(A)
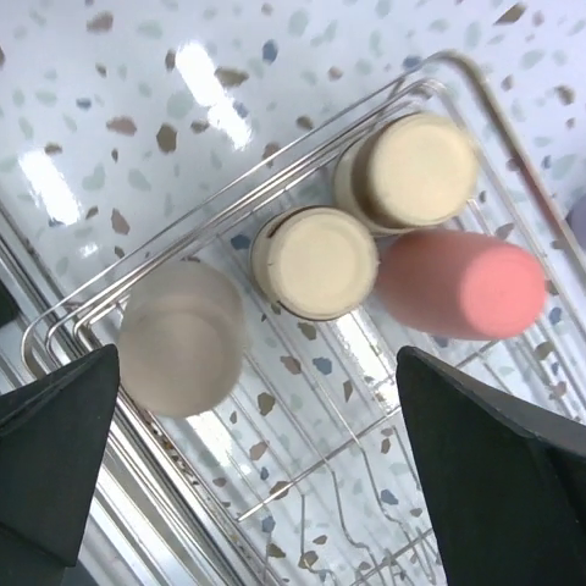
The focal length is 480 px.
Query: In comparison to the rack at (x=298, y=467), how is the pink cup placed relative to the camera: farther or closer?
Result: closer
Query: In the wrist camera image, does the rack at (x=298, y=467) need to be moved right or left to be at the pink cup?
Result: right
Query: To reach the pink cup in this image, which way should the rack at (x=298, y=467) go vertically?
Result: up
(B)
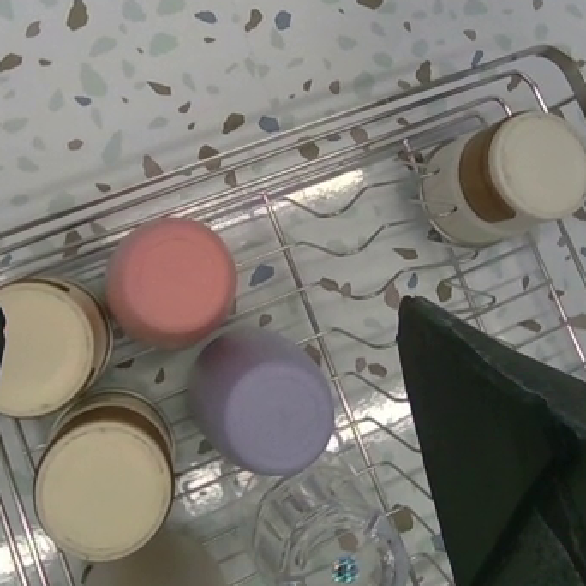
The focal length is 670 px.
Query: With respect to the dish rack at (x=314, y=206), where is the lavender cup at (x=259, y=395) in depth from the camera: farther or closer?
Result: closer
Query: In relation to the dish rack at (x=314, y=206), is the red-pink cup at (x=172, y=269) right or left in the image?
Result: left
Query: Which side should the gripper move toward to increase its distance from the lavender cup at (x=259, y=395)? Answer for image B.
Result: left
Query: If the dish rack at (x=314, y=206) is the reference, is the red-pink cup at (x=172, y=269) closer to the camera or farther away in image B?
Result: closer
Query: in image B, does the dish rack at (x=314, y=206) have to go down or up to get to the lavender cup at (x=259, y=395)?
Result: down
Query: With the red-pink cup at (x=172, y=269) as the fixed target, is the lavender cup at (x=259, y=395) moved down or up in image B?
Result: up
